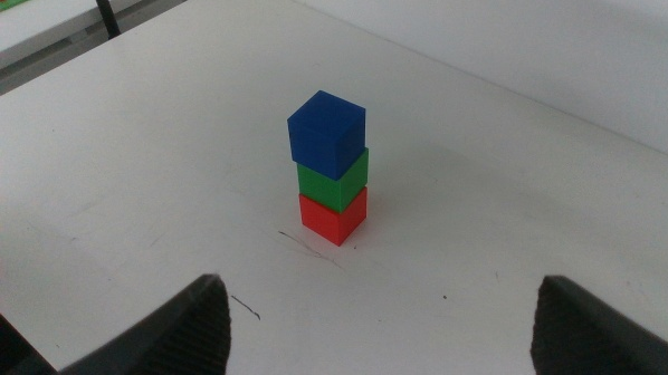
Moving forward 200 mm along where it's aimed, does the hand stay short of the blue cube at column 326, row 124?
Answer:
yes
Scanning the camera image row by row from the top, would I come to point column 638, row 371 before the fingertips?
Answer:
no
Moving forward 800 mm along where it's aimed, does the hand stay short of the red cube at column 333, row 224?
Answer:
no
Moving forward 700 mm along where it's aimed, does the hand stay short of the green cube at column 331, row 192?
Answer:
no
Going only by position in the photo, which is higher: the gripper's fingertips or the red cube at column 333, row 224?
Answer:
the red cube at column 333, row 224
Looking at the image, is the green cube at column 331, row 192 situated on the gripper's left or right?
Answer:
left
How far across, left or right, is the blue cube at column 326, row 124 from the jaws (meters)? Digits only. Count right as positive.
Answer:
-0.032
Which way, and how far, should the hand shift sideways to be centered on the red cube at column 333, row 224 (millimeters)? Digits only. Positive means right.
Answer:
-30
